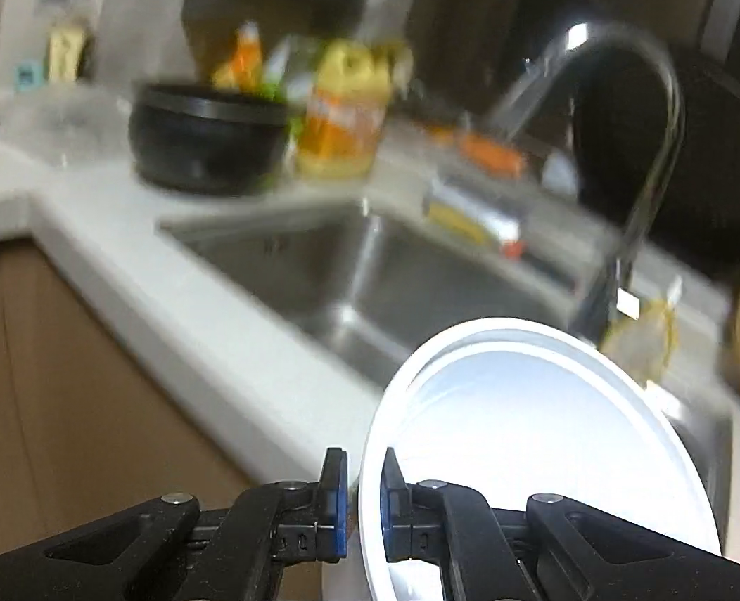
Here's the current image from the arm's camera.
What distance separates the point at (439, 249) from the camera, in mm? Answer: That's 770 millimeters.
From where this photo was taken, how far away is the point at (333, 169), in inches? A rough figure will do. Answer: Estimated at 32 inches.
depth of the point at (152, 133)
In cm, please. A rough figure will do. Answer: About 56 centimeters from the camera.
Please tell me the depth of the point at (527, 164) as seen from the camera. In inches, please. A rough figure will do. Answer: It's about 31 inches away.
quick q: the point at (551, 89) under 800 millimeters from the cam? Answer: yes
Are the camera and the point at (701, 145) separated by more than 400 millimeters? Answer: yes
